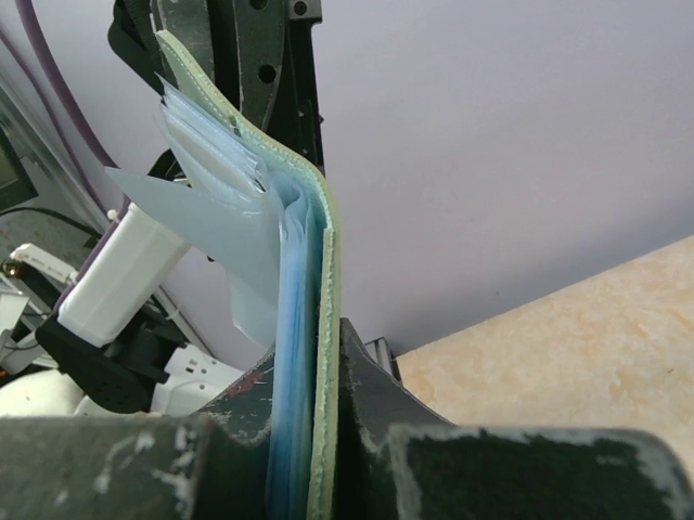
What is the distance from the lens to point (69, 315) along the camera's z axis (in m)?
0.411

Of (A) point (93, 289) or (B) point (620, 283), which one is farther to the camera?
(B) point (620, 283)

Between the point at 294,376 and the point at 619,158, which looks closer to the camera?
the point at 294,376

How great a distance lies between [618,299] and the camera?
0.681 meters

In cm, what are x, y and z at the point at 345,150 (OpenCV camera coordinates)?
(-0.3, -15.9, 68.1)

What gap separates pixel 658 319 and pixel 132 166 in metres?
0.752

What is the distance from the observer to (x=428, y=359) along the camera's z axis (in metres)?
0.751

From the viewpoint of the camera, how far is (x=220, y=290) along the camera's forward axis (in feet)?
2.528

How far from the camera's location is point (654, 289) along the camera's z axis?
66.8cm

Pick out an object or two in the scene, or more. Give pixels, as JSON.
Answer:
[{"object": "card holder", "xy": [328, 260]}]

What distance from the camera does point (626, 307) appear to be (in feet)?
2.183

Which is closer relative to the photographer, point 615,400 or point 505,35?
point 615,400

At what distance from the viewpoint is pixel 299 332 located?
3.33 inches

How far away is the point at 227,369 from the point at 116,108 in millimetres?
393

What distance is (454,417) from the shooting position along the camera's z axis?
637 mm

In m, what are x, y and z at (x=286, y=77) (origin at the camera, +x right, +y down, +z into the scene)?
(-0.027, -0.083, 0.212)

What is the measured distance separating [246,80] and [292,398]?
0.527 ft

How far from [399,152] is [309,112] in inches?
18.84
